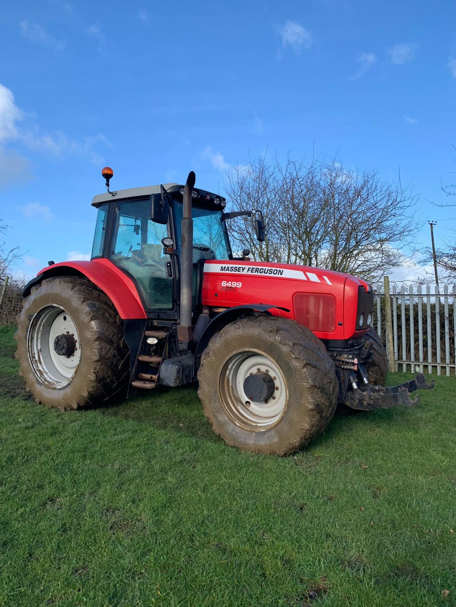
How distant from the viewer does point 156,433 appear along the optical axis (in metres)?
4.04

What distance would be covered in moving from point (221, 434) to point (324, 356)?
1.18 metres

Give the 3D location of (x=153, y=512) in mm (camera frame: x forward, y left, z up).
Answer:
(2588, 455, -1279)

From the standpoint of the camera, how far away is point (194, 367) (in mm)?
4277

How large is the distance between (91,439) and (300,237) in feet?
26.8

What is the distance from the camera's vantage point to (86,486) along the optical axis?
9.66ft

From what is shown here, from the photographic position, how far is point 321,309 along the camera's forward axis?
4016 millimetres

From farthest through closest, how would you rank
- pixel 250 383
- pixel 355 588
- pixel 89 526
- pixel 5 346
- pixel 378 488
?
pixel 5 346, pixel 250 383, pixel 378 488, pixel 89 526, pixel 355 588

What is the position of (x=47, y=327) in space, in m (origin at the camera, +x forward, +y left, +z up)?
(5.34, 2.27, -0.30)

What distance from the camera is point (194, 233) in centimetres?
488

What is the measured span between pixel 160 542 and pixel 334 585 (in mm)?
920

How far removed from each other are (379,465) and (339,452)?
36cm

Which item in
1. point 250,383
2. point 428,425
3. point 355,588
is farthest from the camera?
point 428,425

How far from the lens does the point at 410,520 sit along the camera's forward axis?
8.43ft

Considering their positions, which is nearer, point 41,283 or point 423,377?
point 423,377

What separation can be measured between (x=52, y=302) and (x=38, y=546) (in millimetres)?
3172

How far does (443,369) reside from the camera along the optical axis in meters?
8.01

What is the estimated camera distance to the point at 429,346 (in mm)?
7953

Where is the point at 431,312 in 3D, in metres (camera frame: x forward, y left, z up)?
(8.16, -3.90, -0.17)

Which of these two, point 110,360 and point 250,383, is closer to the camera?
point 250,383

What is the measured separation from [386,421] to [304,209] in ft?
23.6

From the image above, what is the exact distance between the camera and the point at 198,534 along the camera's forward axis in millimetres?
2387

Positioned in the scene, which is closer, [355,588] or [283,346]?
[355,588]
